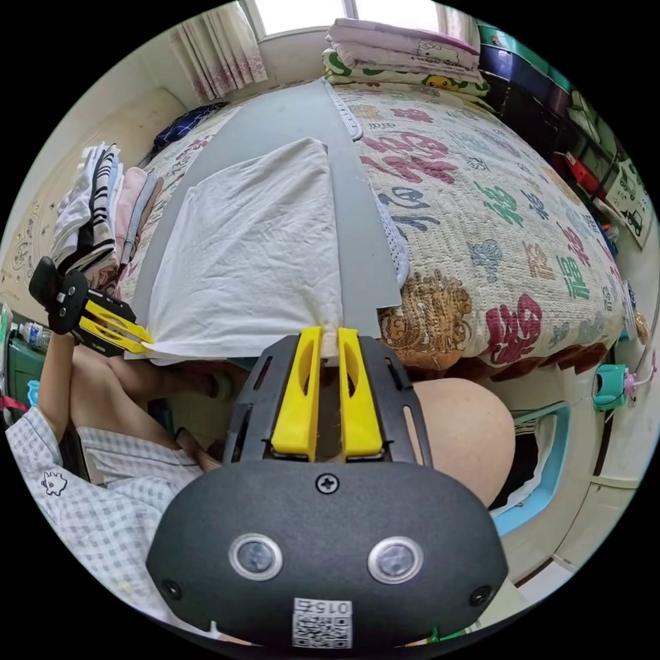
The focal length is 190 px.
Measured from the camera, the short sleeve seen at (254, 254) is 237 millimetres away.
Between the spot at (245, 229) and the spot at (267, 399), the lens is nearest to the spot at (267, 399).
The distance from the camera to the spot at (214, 348) is 218 millimetres.
Between the spot at (226, 191) and the spot at (486, 316), the object deeper in the scene is the spot at (226, 191).
Measured from the camera, the spot at (418, 341) is 249 millimetres away.
